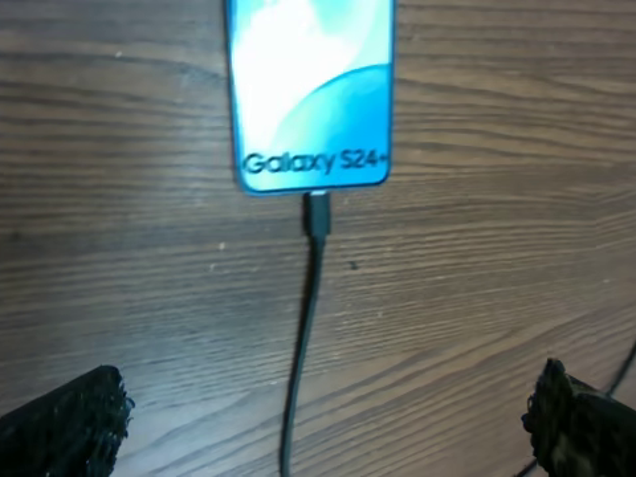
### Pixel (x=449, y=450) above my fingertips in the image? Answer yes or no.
no

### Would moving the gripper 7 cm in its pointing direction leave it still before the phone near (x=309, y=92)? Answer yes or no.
yes

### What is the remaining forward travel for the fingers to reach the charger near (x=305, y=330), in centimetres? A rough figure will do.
11

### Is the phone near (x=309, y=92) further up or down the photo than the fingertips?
up

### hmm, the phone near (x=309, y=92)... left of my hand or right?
left

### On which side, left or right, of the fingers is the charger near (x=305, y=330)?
left

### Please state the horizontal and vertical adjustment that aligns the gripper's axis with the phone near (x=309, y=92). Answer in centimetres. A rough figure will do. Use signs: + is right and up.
[-1, 5]

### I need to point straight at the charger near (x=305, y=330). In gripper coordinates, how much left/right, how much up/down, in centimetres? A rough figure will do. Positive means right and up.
[-2, -7]

